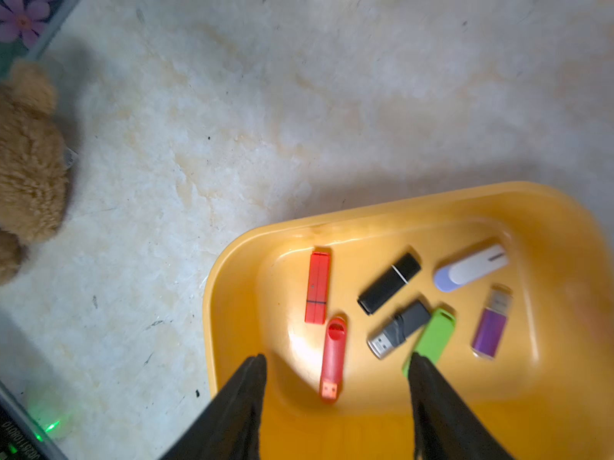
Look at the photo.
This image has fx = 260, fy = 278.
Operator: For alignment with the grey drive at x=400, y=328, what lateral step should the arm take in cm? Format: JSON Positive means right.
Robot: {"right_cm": 5.3}
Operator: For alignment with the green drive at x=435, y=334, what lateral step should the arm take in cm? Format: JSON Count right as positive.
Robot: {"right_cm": 7.9}
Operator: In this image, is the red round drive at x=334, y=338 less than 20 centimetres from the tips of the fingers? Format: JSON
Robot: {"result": true}
